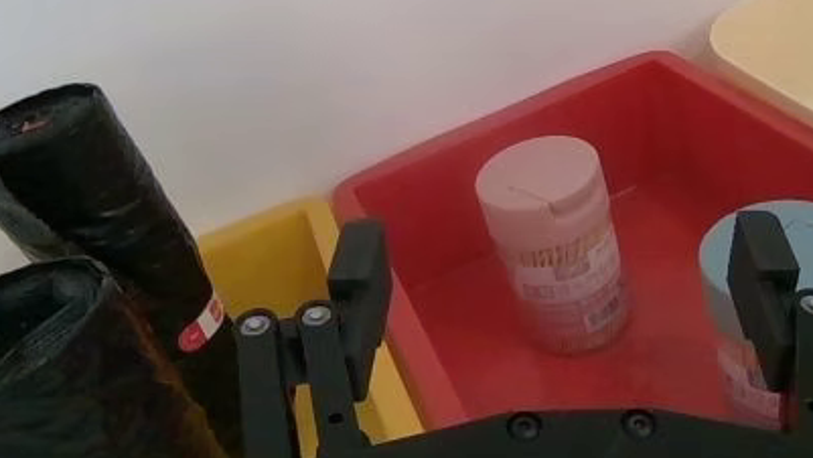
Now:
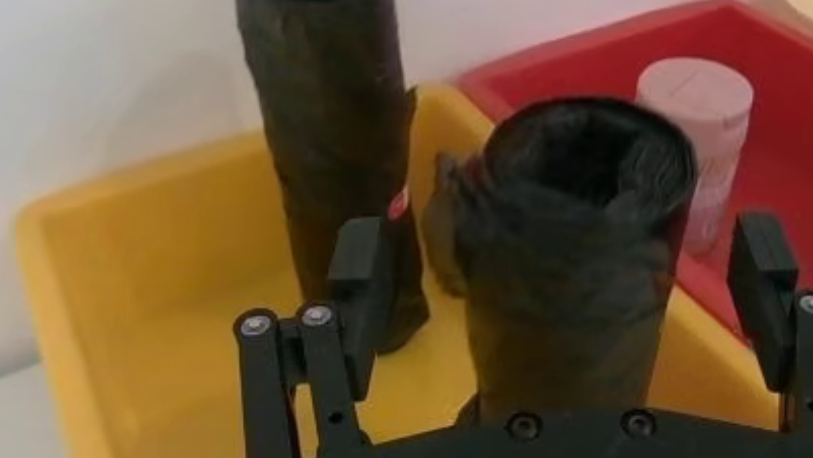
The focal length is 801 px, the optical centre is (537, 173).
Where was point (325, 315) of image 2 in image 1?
on the gripper
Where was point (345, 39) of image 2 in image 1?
[30, 203]
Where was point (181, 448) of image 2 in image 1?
out of view
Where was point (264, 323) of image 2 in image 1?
on the gripper
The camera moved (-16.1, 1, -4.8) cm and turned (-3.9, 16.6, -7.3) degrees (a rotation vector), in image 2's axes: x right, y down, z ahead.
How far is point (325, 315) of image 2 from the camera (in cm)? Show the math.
In image 1: it moves with the camera, so can't triangulate
Depth by eye ≈ 15.4 cm
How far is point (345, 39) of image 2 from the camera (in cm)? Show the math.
In image 1: (30, 203)
Lens distortion: small
Corrected for the turn = (30, 203) rotated by (3.9, -16.6, 7.3) degrees = (-380, 48)
Parallax in x = -380 - 345 = -725 px
Pixels from centre = -380 - 537 = -917 px
Depth = (focal length · move right - pixels from centre · move ahead) / parallax = (801 · (-16.1) - (-917) · (-4.8)) / (-725) = (-12896.1 - 4401.6) / (-725) = -17297.7 / (-725) = 23.9 cm
